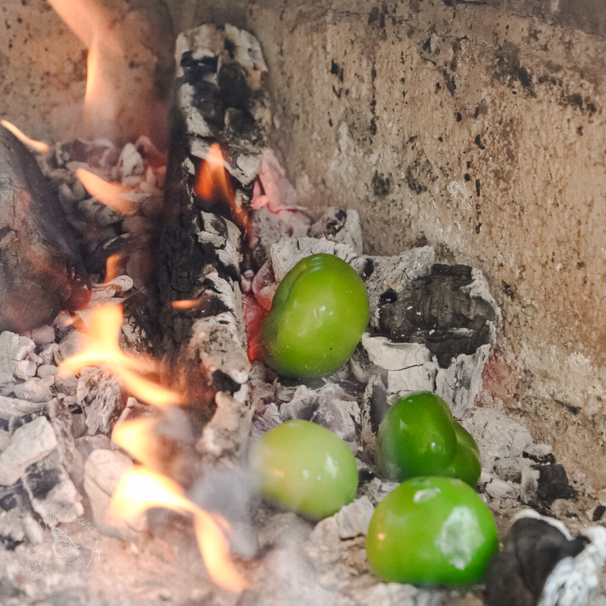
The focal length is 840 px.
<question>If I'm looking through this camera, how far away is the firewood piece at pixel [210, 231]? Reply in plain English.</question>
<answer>46.4 cm from the camera.</answer>
